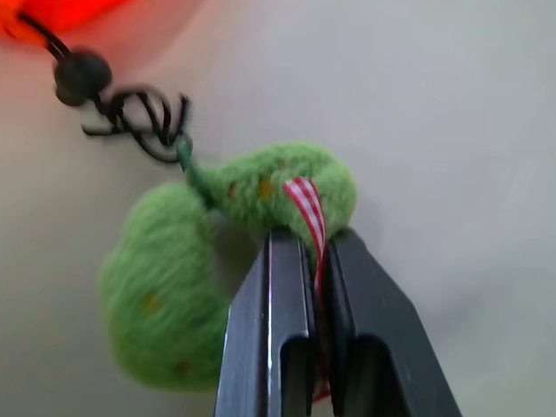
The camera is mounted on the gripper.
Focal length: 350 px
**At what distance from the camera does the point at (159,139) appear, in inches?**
4.9 in

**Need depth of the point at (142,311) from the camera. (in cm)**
7.6 cm

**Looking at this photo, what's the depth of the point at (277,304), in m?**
0.064 m

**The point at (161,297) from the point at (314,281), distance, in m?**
0.034 m

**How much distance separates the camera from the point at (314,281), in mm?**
76 mm

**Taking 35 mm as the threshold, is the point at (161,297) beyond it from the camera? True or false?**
true

